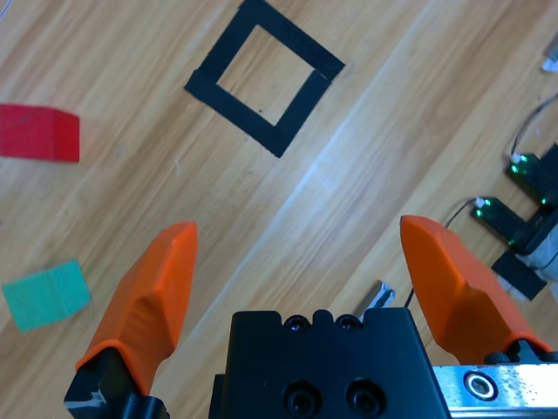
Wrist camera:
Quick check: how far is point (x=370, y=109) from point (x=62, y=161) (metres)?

0.263 m

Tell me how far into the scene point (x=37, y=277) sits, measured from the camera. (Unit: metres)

0.263 m

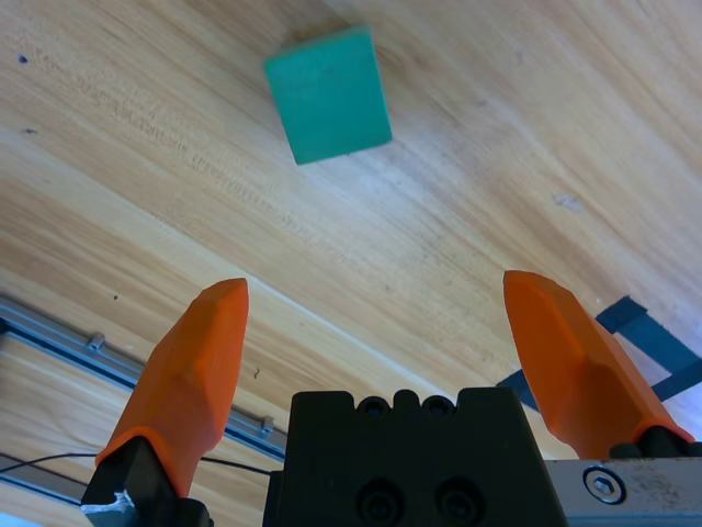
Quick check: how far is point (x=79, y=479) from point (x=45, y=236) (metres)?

0.268 m

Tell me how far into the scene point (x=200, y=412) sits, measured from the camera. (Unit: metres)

0.097 m

